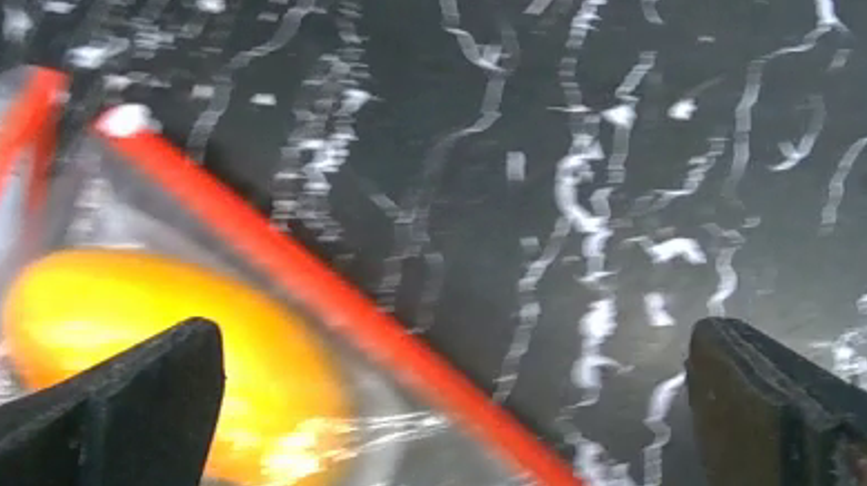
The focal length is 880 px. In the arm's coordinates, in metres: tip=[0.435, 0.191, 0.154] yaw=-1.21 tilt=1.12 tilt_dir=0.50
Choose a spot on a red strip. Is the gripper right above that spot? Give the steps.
Red strip: pixel (201, 195)
Spot straight below the gripper: (580, 380)
Gap right in the picture ≈ -0.119 m
Gap up in the picture ≈ 0.060 m
Picture right, in the arm's axes = (cos(yaw), sin(yaw)) = (cos(-1.21), sin(-1.21)) = (0.353, -0.936)
Picture up, in the arm's axes = (-sin(yaw), cos(yaw)) = (0.936, 0.353)
Move = gap right * picture right + gap up * picture up = -0.119 * (0.353, -0.936) + 0.060 * (0.936, 0.353) = (0.014, 0.133) m
Target = tip + move = (0.435, 0.191) + (0.014, 0.133) = (0.449, 0.324) m
Distance to move = sqrt(0.014^2 + 0.133^2) = 0.134 m
Lined up (within 0.02 m)? 0.134 >= 0.02, so no
